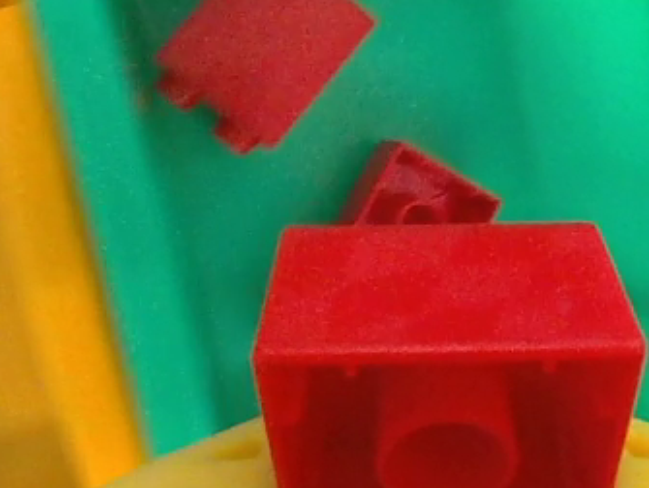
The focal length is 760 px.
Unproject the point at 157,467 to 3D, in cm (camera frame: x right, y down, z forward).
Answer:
(-1.6, 2.2, 8.0)

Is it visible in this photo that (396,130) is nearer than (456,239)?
No

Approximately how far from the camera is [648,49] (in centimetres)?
14.7

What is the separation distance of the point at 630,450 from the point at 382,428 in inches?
1.37

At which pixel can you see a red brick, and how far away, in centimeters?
(448, 341), 5.3 centimeters

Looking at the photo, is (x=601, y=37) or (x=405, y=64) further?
(x=405, y=64)

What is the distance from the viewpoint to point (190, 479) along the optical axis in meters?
0.079

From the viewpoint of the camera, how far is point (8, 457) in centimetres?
20.4

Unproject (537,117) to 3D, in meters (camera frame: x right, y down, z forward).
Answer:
(0.059, -0.035, 0.204)

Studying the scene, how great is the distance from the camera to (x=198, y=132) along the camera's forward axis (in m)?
0.196

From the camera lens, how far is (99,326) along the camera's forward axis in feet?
0.419

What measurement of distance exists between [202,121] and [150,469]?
12.8 cm

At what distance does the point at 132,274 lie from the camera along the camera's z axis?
0.125 meters

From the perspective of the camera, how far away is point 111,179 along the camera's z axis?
0.122m

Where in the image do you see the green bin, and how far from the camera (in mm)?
(601, 20), 161 mm

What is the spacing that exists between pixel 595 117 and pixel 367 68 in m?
0.062

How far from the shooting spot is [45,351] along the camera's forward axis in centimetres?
12.7

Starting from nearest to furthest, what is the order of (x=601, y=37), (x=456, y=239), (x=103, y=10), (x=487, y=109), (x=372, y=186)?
(x=456, y=239) → (x=103, y=10) → (x=601, y=37) → (x=372, y=186) → (x=487, y=109)
